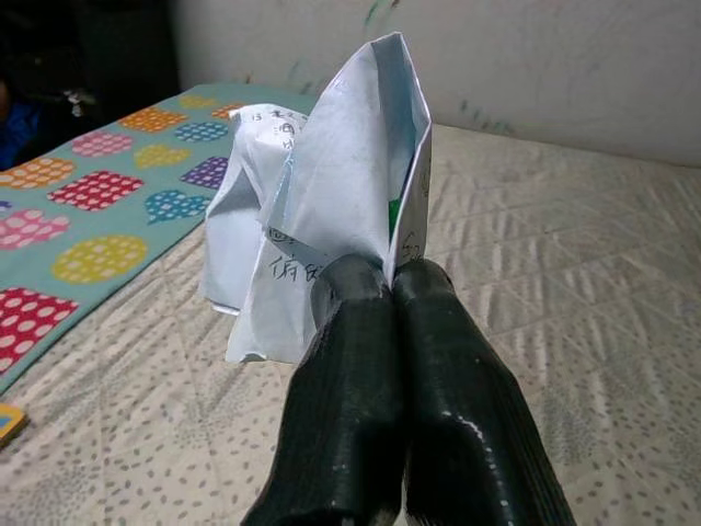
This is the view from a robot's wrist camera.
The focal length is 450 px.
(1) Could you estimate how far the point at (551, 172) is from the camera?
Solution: Around 1.085 metres.
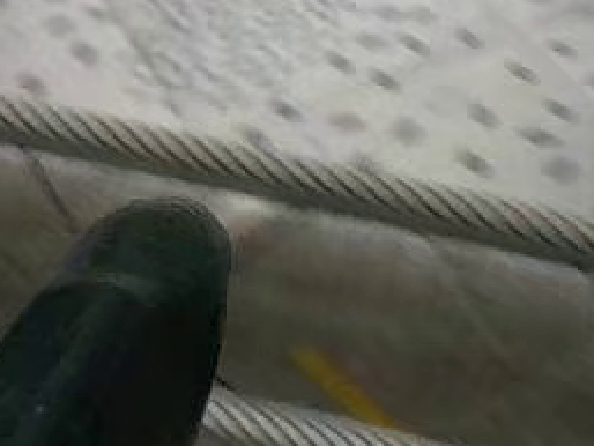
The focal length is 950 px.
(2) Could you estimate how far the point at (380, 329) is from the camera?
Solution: Around 0.237 metres.
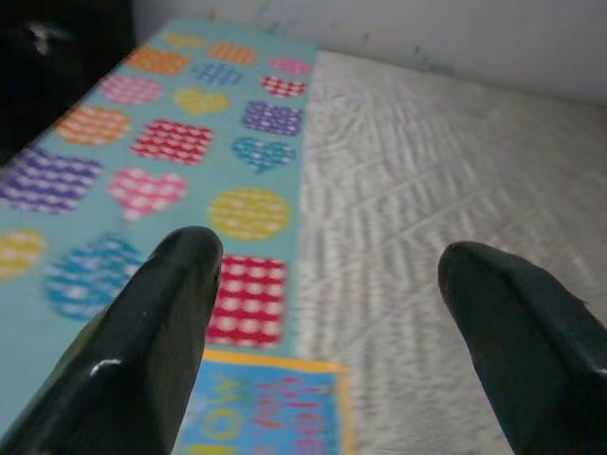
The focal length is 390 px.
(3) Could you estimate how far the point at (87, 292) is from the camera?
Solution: Around 0.461 metres.
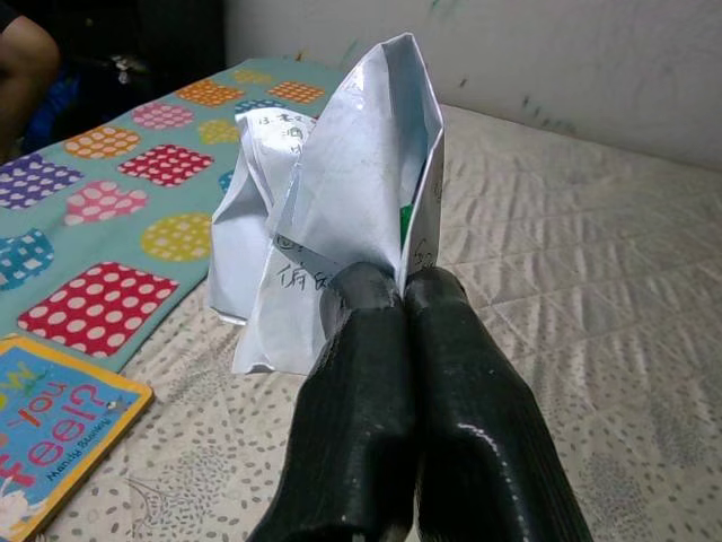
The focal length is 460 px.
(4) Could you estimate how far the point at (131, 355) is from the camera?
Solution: Around 0.519 metres.
